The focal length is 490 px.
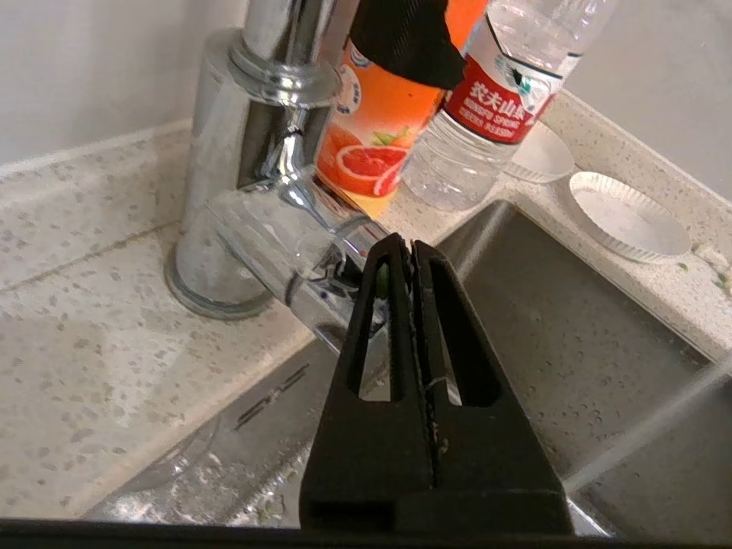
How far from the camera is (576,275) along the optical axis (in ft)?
1.318

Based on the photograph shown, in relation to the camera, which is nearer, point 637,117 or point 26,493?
point 26,493

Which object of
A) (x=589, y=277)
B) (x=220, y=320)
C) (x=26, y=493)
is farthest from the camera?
(x=589, y=277)

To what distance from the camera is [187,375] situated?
0.198 m

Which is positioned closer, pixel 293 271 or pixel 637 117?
pixel 293 271

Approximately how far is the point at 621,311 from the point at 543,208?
0.104 meters

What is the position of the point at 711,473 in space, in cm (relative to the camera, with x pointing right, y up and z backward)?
(28.9, -16.7, -40.6)

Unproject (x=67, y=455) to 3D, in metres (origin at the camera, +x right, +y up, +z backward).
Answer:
(-0.104, -0.063, -0.167)

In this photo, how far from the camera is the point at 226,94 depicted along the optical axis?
15.8 centimetres

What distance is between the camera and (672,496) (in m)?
0.436

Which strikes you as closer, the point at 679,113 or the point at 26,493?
the point at 26,493

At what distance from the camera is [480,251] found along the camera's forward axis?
43.7 cm

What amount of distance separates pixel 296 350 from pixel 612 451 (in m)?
0.365

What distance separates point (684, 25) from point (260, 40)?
1.375 ft

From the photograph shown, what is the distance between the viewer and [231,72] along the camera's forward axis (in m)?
0.156

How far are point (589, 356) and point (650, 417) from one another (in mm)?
71

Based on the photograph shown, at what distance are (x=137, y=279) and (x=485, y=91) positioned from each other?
0.671 ft

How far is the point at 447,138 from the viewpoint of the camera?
29.8 centimetres

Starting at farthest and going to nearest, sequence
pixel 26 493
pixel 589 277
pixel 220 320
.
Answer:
pixel 589 277, pixel 220 320, pixel 26 493

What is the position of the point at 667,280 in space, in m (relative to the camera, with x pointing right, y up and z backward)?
(0.241, -0.005, -0.391)

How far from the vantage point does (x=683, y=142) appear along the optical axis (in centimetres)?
44.0

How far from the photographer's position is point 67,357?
0.186 meters
